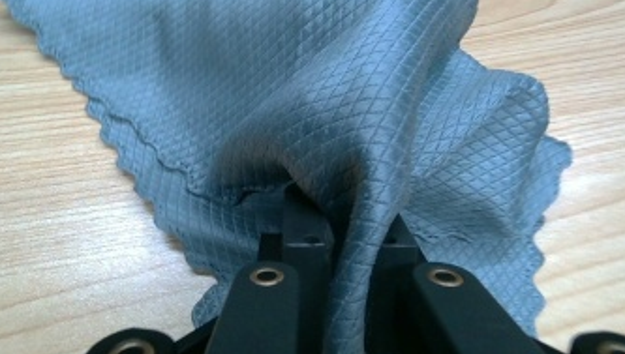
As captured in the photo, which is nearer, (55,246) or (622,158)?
(55,246)

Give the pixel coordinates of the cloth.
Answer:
[335,124]

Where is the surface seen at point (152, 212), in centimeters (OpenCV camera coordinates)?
(-4.7, 1.1, 11.7)

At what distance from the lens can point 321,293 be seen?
0.08 meters

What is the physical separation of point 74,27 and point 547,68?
0.18 meters

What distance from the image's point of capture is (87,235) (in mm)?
115

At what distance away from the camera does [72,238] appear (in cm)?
11.4

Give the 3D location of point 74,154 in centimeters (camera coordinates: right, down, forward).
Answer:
(-7.7, -0.7, 12.8)

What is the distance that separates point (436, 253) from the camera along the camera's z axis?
0.10 meters

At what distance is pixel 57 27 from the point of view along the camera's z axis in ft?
0.48

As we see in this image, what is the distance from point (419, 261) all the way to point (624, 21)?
178mm

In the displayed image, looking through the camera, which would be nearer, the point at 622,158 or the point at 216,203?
the point at 216,203

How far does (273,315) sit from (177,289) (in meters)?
0.06

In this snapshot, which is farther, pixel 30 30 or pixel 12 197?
pixel 30 30

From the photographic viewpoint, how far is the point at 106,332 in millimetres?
103

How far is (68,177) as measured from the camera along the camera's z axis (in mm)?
124

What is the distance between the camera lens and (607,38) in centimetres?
18.1

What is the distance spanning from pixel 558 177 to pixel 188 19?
13.2 cm
